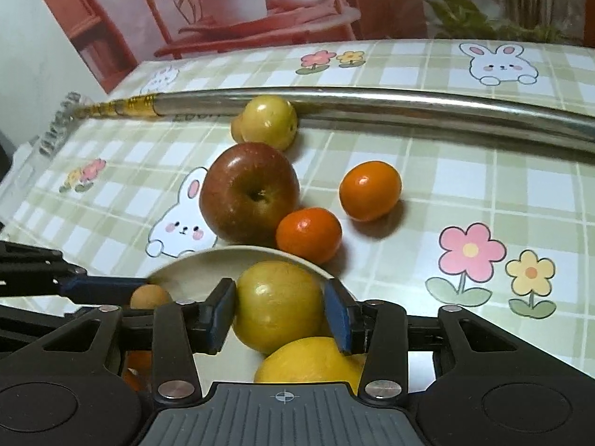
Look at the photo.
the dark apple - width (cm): 6
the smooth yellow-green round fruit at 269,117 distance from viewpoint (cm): 27
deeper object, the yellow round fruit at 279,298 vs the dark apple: dark apple
